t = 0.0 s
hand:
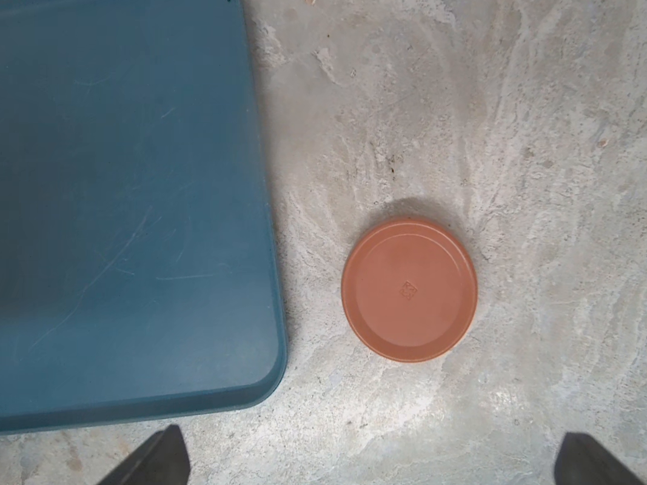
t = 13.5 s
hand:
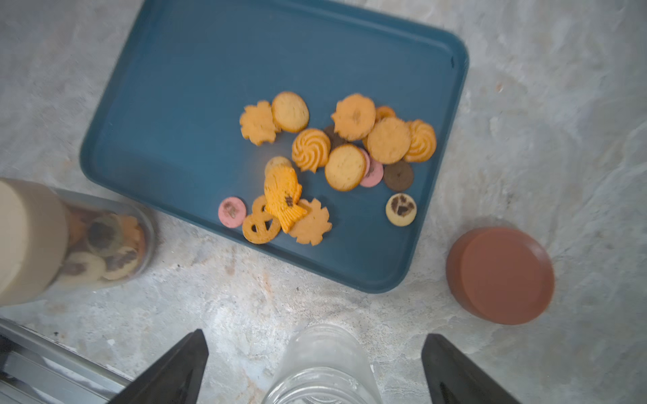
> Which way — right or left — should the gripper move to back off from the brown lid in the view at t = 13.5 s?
left
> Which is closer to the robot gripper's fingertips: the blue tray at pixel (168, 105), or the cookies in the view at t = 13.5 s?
the cookies
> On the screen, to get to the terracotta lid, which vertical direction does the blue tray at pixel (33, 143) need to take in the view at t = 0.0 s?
down
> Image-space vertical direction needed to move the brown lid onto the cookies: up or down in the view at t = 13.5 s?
up
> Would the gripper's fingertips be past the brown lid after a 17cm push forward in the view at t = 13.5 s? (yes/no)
yes
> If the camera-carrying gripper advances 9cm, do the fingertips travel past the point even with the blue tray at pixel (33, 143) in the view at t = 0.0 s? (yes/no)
no
